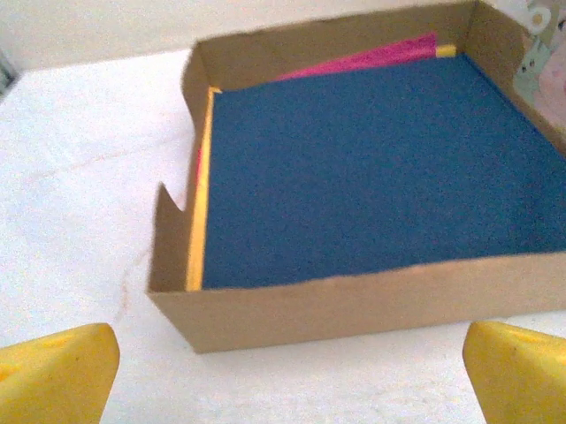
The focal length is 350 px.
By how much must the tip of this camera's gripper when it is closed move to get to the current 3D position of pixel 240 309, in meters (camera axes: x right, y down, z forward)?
(-0.017, 0.000, 0.031)

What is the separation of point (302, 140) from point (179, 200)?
0.291 feet

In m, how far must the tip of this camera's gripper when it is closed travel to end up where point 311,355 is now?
0.069

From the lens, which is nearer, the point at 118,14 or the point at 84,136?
the point at 84,136

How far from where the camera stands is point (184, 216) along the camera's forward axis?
179mm

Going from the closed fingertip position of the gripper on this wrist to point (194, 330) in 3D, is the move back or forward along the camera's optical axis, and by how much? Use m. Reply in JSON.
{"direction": "forward", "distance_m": 0.046}

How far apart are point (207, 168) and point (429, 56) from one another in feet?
0.628

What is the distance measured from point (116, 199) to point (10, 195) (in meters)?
0.085

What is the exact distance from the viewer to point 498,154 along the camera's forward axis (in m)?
0.194

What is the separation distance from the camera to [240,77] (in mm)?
271

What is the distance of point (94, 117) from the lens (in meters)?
0.306

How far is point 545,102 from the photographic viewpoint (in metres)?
0.204

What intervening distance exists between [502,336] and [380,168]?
0.429 ft

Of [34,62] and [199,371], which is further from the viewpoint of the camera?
[34,62]

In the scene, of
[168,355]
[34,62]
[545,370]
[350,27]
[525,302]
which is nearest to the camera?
[545,370]

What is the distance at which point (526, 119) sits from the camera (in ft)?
0.694

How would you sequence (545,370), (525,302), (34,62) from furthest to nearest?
(34,62), (525,302), (545,370)

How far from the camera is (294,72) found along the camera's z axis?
0.895ft

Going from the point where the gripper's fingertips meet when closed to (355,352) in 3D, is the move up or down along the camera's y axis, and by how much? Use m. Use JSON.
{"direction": "down", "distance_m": 0.027}

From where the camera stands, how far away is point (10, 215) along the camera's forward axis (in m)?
0.234

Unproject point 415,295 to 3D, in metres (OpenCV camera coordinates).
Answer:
(0.047, 0.030, 0.125)

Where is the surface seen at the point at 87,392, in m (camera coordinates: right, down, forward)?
(-0.047, 0.044, 0.083)

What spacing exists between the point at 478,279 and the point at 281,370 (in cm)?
8.9

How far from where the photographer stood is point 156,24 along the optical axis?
39.2 centimetres

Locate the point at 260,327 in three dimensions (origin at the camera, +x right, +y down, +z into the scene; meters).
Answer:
(-0.009, 0.046, 0.138)

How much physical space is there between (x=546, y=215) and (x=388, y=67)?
6.12 inches

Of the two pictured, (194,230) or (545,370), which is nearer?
(545,370)
